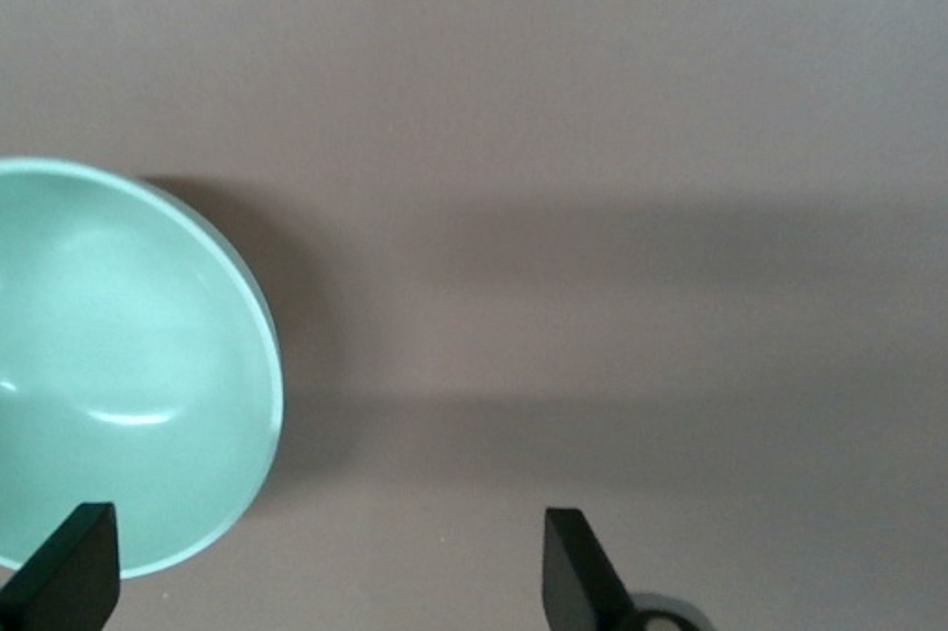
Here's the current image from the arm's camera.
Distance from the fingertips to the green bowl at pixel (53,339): 6.1 inches.
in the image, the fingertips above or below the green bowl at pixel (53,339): Below.
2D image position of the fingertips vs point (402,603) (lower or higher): Higher.
